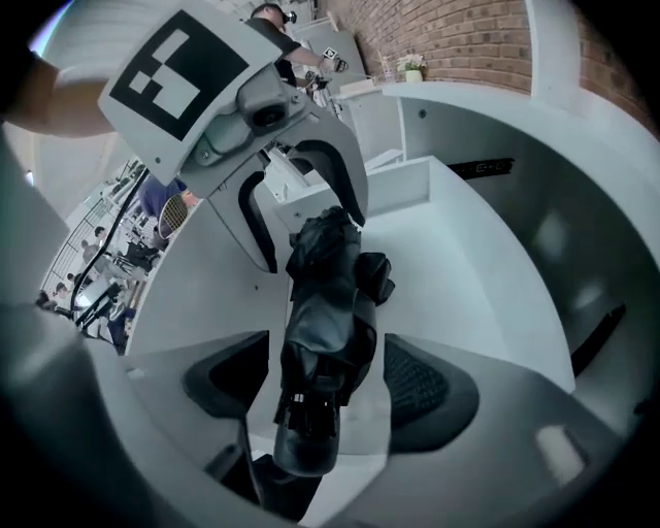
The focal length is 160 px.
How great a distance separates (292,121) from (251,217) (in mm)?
93

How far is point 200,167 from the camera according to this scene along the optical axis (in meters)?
0.10

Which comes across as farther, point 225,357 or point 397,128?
point 397,128

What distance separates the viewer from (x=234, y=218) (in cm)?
12.5

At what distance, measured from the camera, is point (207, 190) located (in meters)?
0.11

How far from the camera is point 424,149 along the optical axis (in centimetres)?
20.4

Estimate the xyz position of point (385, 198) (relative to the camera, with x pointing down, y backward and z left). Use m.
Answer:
(-0.105, -0.251, -0.101)

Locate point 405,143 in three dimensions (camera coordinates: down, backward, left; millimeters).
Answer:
(-186, -203, -127)

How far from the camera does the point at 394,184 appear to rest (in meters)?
0.23

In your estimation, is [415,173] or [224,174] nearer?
[224,174]

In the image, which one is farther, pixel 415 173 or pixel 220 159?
pixel 415 173

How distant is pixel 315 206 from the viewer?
0.27 m

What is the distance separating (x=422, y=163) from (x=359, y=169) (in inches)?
5.90

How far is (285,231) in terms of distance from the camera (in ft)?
0.97

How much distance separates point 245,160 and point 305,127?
2.37 inches

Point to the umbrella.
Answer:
[324, 300]

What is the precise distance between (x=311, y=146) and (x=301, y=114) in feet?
0.10

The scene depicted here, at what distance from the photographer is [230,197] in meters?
0.12
